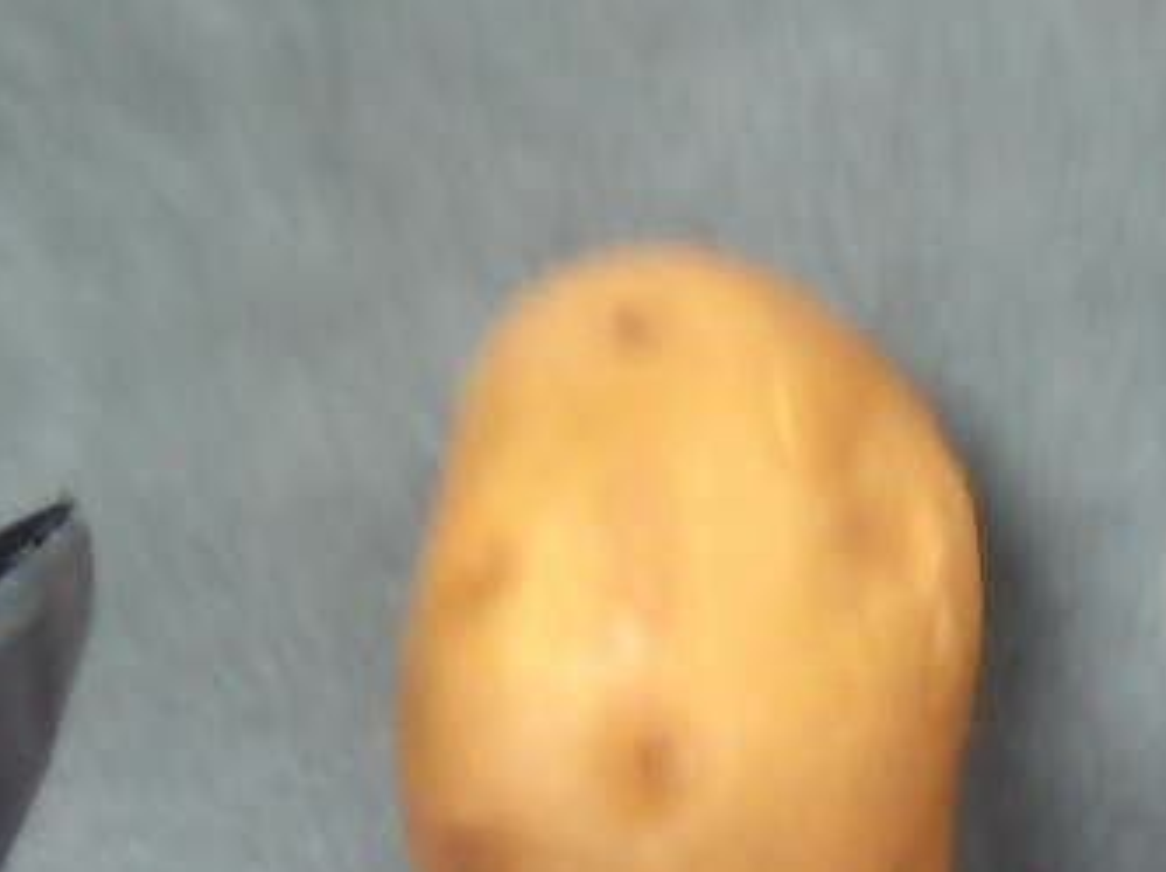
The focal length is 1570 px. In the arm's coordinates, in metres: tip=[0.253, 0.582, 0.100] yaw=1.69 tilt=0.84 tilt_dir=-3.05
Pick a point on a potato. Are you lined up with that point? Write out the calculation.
Potato: at (691, 649)
Spot straight below the gripper: (650, 606)
Gap right in the picture ~ 0.003 m
Gap up in the picture ~ -0.004 m
Picture right, in the arm's axes = (cos(yaw), sin(yaw)) = (cos(1.69), sin(1.69)) = (-0.119, 0.993)
Picture up, in the arm's axes = (-sin(yaw), cos(yaw)) = (-0.993, -0.119)
Move = gap right * picture right + gap up * picture up = 0.003 * (-0.119, 0.993) + (-0.004) * (-0.993, -0.119) = (0.004, 0.003) m
Goal = tip + move = (0.253, 0.582) + (0.004, 0.003) = (0.257, 0.585) m
Distance to move = sqrt(0.004**2 + 0.003**2) = 0.005 m
Lined up (within 0.02 m)? 0.005 < 0.02, so yes
